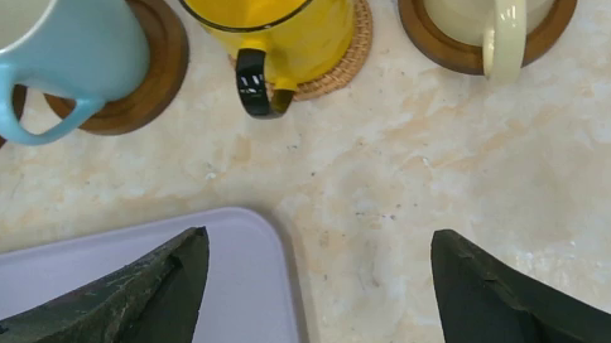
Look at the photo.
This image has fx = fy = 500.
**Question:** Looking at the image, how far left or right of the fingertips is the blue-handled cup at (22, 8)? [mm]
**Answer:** 173 millimetres to the left

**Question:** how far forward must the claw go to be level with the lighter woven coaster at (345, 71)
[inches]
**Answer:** 6.7 inches

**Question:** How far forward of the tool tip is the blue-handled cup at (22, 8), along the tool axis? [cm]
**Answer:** 17.2 centimetres

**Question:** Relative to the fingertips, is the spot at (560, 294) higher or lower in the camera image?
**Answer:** lower

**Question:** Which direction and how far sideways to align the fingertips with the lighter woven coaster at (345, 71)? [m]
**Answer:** 0.013 metres to the right

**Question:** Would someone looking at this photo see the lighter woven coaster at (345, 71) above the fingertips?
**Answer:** yes

